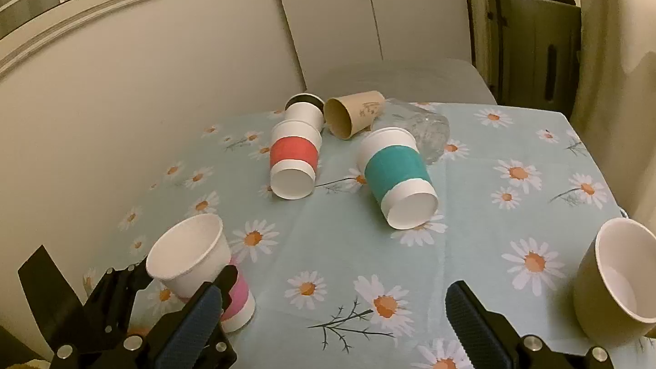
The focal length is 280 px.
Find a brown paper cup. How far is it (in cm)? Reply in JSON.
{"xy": [353, 113], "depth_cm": 39.0}
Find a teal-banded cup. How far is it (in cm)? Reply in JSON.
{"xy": [397, 177], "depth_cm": 25.3}
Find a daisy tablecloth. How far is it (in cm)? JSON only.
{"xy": [494, 197], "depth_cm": 27.6}
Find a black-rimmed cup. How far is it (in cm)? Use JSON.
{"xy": [305, 109], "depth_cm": 40.9}
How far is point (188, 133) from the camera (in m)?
0.909
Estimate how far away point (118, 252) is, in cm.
36.1
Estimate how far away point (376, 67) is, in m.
0.829
